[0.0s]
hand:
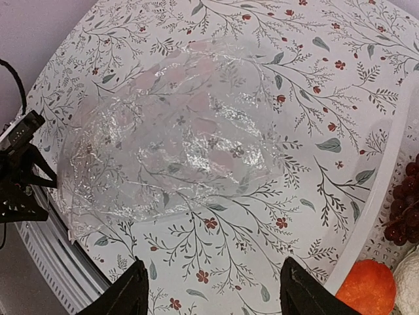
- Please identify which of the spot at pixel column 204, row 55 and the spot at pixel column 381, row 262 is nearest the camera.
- It's the spot at pixel column 381, row 262.
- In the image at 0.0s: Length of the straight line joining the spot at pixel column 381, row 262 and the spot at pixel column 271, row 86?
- 28.0 cm
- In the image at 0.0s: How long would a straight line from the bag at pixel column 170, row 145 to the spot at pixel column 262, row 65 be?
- About 17.6 cm, straight-line.
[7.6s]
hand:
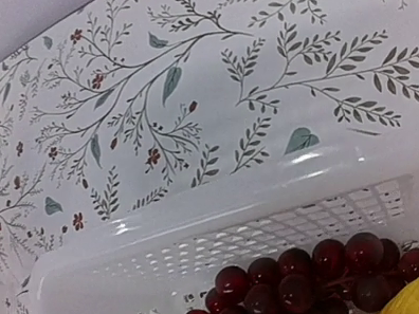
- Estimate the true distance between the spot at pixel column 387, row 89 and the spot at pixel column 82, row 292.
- They're about 22.5 cm apart.
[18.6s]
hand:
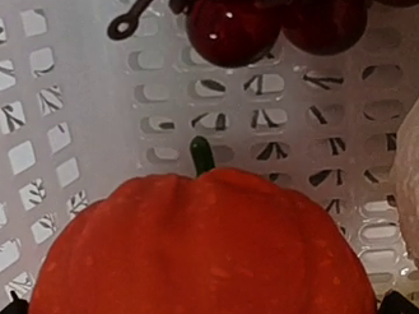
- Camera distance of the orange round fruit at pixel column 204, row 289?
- Roughly 7.5 cm.
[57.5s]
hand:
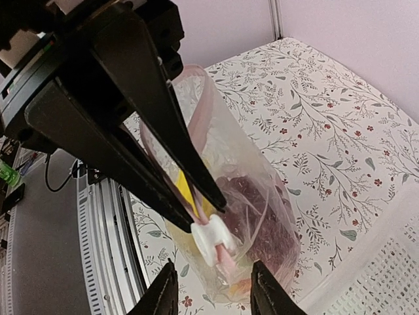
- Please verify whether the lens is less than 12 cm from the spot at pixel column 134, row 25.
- yes
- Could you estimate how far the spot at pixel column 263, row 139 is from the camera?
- That's 48.5 cm.
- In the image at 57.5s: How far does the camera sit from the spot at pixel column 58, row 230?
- Depth: 47.6 cm.
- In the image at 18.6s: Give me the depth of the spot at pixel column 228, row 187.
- Estimated at 9.4 cm.
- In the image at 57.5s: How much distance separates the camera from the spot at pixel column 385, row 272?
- Roughly 25.1 cm.
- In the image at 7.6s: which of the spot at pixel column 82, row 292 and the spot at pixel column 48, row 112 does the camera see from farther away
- The spot at pixel column 48, row 112 is more distant.
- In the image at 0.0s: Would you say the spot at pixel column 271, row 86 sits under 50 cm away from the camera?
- yes
